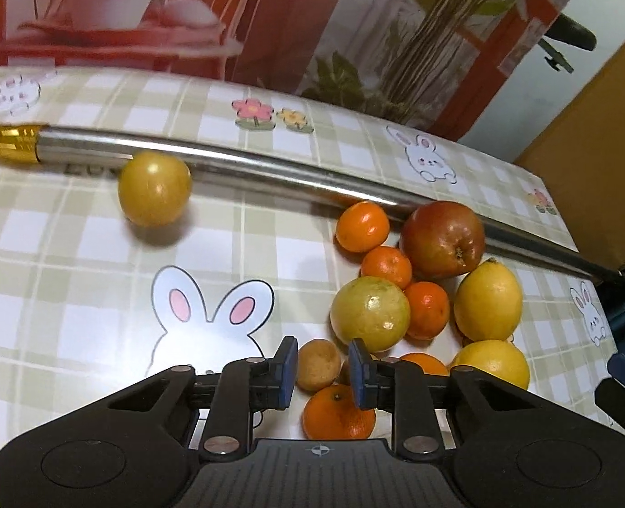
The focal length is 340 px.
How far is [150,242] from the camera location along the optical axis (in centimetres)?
19.1

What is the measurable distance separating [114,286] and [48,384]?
0.07 m

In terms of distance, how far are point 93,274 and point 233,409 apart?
14.5 centimetres

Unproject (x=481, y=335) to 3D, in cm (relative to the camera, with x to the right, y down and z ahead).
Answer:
(12.1, 5.8, 21.6)

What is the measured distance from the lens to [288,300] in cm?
20.7

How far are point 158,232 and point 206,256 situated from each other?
0.04 metres

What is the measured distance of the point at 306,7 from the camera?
40.4 cm

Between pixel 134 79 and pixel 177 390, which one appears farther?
pixel 134 79

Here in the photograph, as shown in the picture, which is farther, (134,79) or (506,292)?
(134,79)

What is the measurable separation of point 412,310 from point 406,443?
0.16 m

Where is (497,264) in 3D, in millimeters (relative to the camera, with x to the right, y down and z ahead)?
(135, 7, 221)

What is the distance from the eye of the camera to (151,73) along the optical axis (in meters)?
0.29

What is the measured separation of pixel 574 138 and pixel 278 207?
21.93 inches

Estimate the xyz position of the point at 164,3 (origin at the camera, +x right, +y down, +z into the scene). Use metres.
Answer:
(-0.212, -0.356, 0.344)

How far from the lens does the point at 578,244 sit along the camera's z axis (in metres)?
0.50

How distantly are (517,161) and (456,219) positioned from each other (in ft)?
1.55

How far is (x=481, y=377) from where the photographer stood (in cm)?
8.5

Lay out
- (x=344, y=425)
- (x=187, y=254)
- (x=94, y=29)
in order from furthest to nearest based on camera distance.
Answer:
(x=94, y=29), (x=187, y=254), (x=344, y=425)

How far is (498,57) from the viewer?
49.4cm

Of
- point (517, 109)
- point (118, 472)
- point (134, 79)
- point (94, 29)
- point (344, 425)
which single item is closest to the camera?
point (118, 472)

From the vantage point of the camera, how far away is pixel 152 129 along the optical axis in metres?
0.24

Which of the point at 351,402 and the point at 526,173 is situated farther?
the point at 526,173

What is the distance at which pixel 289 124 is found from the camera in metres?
0.31
